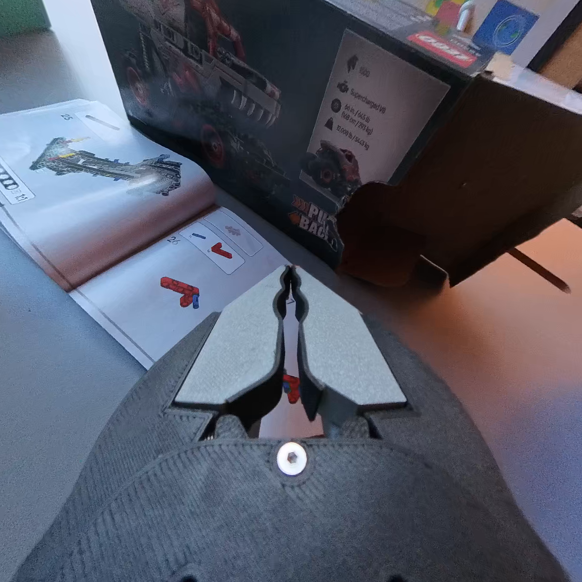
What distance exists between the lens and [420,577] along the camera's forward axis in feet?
0.120

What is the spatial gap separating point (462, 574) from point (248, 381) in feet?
0.173

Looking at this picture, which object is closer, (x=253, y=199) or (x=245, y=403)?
(x=245, y=403)

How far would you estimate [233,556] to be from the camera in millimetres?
38

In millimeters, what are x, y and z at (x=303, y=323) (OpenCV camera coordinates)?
(5, 12, 91)

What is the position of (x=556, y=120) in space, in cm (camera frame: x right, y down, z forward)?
(12.1, -7.8, 11.1)

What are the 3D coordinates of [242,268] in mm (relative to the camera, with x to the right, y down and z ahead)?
(-38, -17, 191)

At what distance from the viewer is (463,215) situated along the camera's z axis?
19.4 cm

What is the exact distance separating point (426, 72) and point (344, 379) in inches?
5.12

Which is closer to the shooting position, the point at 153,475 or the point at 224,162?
the point at 153,475

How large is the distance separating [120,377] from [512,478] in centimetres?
25.9

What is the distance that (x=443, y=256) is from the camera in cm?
23.9

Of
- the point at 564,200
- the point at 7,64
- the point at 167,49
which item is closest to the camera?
the point at 564,200

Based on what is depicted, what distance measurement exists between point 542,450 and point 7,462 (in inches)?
12.79

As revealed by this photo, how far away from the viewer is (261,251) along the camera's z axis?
0.203 metres

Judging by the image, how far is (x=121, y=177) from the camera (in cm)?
18.4

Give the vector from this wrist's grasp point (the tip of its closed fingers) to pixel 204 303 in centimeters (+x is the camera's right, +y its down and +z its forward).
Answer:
(-6.0, 2.3, 1.8)

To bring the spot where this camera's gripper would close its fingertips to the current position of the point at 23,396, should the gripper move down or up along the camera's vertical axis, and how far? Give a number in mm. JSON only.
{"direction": "down", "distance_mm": 69}

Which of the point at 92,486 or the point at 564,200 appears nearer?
the point at 92,486

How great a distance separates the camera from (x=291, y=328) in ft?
0.586

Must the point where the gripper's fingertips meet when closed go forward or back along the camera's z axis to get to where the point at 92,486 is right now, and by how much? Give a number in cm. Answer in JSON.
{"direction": "back", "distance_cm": 10.4}

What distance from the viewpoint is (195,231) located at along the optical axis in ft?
0.638

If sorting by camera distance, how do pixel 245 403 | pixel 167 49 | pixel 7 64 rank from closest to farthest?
pixel 245 403 → pixel 167 49 → pixel 7 64

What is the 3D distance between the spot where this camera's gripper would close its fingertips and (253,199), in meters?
0.099

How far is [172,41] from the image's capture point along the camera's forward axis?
161 mm

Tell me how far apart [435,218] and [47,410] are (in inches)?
11.55

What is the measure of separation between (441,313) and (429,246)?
0.067 metres
